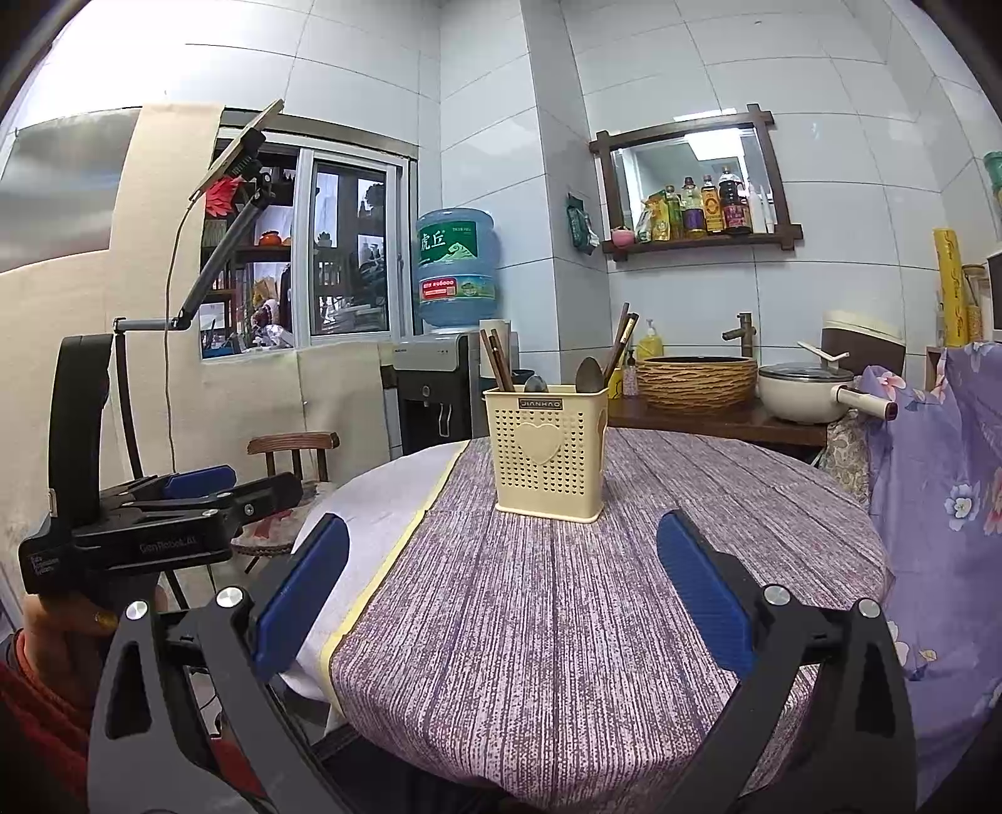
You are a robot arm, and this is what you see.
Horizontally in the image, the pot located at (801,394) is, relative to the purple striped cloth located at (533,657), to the right.
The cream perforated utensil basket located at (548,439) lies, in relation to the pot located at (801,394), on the left side of it in the image.
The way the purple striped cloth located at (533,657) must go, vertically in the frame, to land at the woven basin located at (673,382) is up.
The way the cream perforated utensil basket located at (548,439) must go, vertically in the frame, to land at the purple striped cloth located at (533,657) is down.
